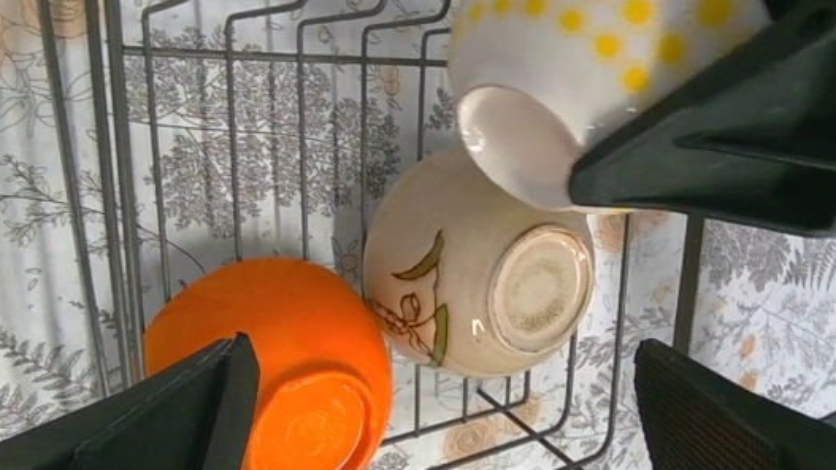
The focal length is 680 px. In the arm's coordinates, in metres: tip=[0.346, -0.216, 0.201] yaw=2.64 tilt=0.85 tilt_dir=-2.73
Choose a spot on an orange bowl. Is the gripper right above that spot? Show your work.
Orange bowl: pixel (272, 299)
Spot straight below the gripper: (197, 218)
Error right in the image ≈ 0.011 m
Error up in the image ≈ -0.025 m
Image right, in the arm's axes = (cos(yaw), sin(yaw)) = (cos(2.64), sin(2.64)) = (-0.877, 0.481)
Image up, in the arm's axes = (-sin(yaw), cos(yaw)) = (-0.481, -0.877)
Move = error right · image right + error up · image up = 0.011 · (-0.877, 0.481) + (-0.025) · (-0.481, -0.877) = (0.002, 0.027) m
Goal = tip + move = (0.346, -0.216) + (0.002, 0.027) = (0.348, -0.189) m
Distance to move = √(0.002² + 0.027²) = 0.027 m
Lined up (within 0.02 m)? 0.027 ≥ 0.02, so no
